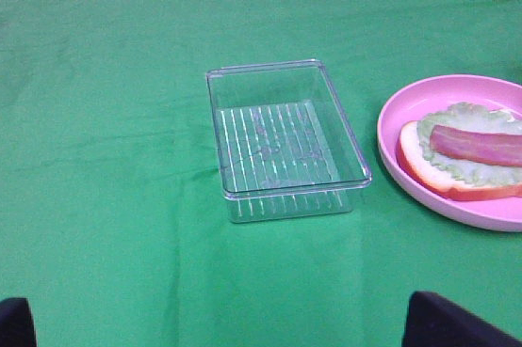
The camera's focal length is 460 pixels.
- The gripper needs to line up with the bacon strip; what side-to-side move does that take? (in cm)
- Right by 27.6 centimetres.
- Looking at this photo, what's the depth of the bacon strip? (in cm)
- 45.3 centimetres.
